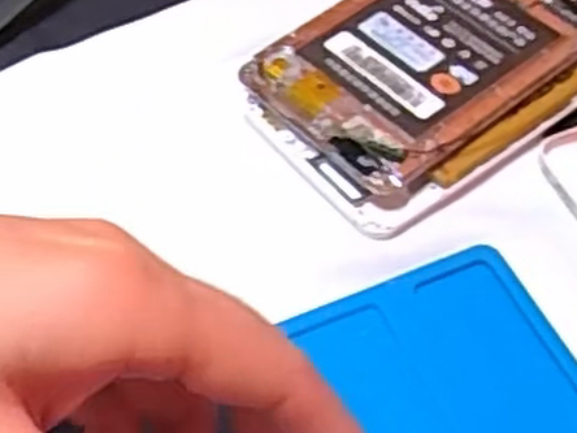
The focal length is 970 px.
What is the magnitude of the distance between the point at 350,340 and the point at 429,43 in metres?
0.11

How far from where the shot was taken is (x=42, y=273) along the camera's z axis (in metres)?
0.18

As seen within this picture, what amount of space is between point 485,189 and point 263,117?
0.246 ft

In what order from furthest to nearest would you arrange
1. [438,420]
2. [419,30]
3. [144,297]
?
1. [419,30]
2. [438,420]
3. [144,297]

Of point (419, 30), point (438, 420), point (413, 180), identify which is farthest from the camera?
point (419, 30)

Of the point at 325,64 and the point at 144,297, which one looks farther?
the point at 325,64

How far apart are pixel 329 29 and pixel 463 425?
14.4cm

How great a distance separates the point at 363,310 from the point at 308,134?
63 millimetres

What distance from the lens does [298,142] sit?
0.32 meters

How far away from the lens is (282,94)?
32.4 cm

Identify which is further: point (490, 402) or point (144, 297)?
point (490, 402)

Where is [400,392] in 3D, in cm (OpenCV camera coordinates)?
(3.1, 4.9, 27.4)

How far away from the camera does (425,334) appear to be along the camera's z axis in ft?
0.93

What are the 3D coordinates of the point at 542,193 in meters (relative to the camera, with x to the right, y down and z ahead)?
(0.078, -0.007, 0.313)

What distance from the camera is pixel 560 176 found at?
1.038 feet

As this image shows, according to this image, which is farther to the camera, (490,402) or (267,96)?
(267,96)

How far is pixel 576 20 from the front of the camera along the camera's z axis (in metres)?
0.34

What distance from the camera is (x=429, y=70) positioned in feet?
1.07

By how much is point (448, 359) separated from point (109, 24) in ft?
0.56

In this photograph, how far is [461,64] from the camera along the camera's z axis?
330mm

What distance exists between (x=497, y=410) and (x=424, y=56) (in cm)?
12.3

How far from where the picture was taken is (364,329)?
0.28 m

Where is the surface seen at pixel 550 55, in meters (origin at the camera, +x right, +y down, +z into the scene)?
(0.085, -0.053, 0.331)
